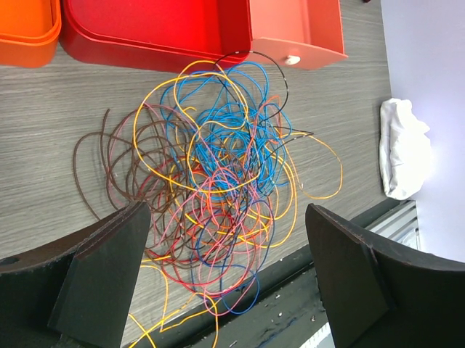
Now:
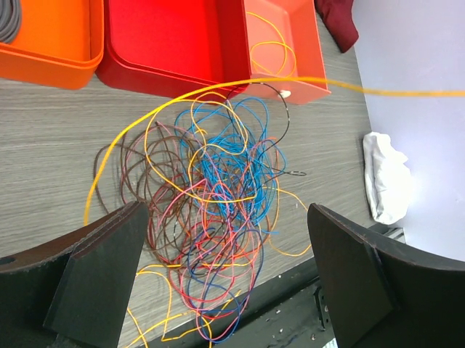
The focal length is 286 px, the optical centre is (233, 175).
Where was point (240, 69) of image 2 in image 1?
[240, 34]
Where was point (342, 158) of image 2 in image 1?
[356, 129]
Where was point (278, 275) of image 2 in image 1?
[280, 259]
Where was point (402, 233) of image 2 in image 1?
[414, 206]
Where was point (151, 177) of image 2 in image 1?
[140, 167]
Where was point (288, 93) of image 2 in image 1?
[297, 58]
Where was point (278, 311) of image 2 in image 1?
[278, 296]
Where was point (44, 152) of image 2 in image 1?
[6, 147]
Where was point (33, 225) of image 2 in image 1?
[1, 230]
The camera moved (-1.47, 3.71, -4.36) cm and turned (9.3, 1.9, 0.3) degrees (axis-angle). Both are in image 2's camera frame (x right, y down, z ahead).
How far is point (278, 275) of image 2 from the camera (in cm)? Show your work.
Same point in image 1: (280, 259)
Lens distortion: small
Corrected for the turn = (280, 259) rotated by (-9.3, -1.9, -0.3) degrees = (274, 312)
Disparity in y = 312 - 275 = 37 px
Pixels from centre = 312 - 175 = 137 px
Depth = (focal length × move down - pixels from centre × move ahead) / disparity = (286 × 3.71 - 137 × (-4.36)) / 37 = (1061.06 - (-597.32)) / 37 = 1658.38 / 37 = 44.8 cm
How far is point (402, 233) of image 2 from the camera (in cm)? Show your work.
Same point in image 1: (414, 206)
Lens distortion: small
Corrected for the turn = (414, 206) rotated by (-9.3, -1.9, -0.3) degrees = (407, 252)
Disparity in y = 252 - 233 = 19 px
Pixels from centre = 252 - 175 = 77 px
Depth = (focal length × move down - pixels from centre × move ahead) / disparity = (286 × 3.71 - 77 × (-4.36)) / 19 = (1061.06 - (-335.72)) / 19 = 1396.78 / 19 = 73.5 cm
